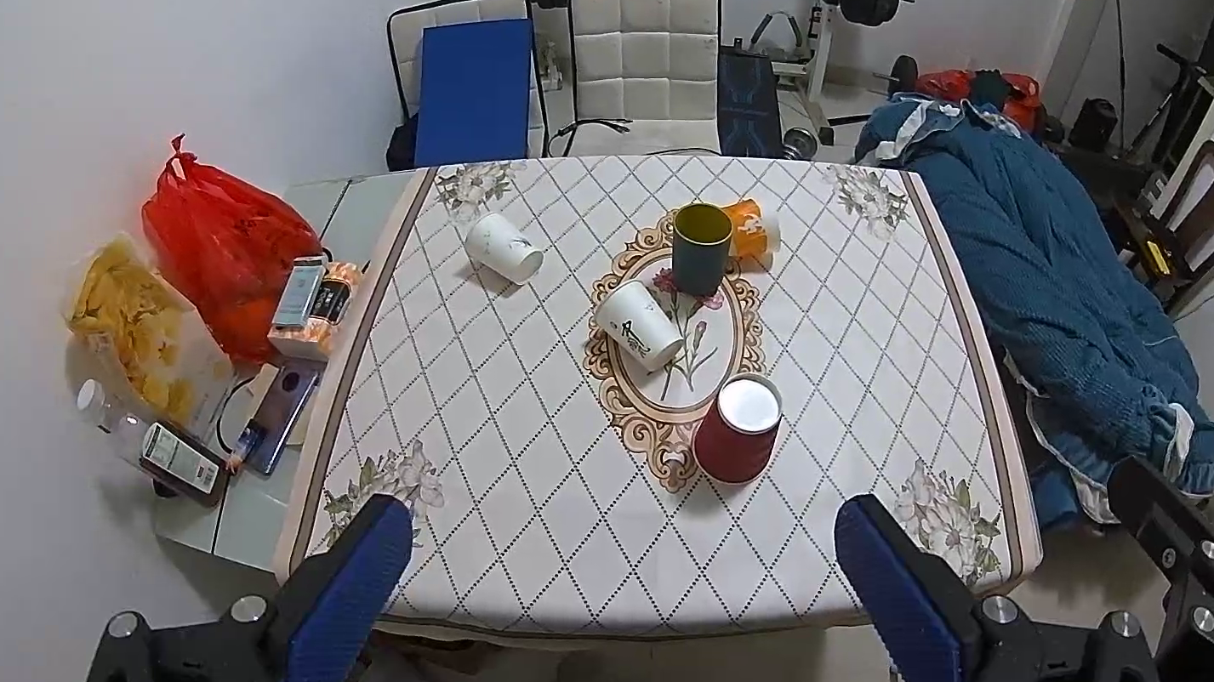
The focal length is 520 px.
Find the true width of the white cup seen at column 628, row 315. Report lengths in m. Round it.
The width of the white cup seen at column 628, row 315 is 0.06 m.
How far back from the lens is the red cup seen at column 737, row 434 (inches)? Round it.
The red cup seen at column 737, row 434 is at a depth of 18 in.
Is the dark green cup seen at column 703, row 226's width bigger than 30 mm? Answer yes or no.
Yes.
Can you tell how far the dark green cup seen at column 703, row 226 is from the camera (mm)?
The distance between the lens and the dark green cup seen at column 703, row 226 is 608 mm.
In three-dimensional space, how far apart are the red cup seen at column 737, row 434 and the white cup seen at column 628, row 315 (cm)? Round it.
Measured in 3D, the distance from the red cup seen at column 737, row 434 to the white cup seen at column 628, row 315 is 19 cm.
